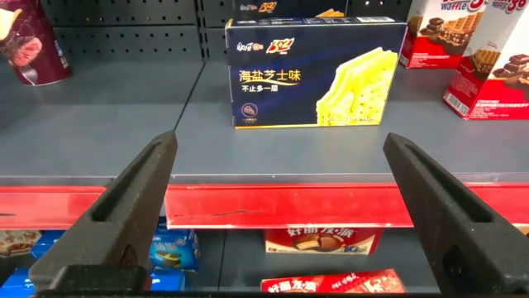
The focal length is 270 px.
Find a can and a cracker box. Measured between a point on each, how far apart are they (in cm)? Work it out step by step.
Can: pixel (30, 48), depth ≈ 35.4 cm
Cracker box: pixel (312, 64), depth ≈ 24.6 cm
Gap in the image plane ≈ 35.3 cm
Depth gap = 35.4 − 24.6 = 10.8 cm
Total distance = √(gap in the image plane² + depth gap²) = √(35.3² + 10.8²) = 36.9 cm
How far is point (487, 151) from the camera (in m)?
0.25
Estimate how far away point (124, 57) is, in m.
0.45
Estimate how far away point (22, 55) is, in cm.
35.4
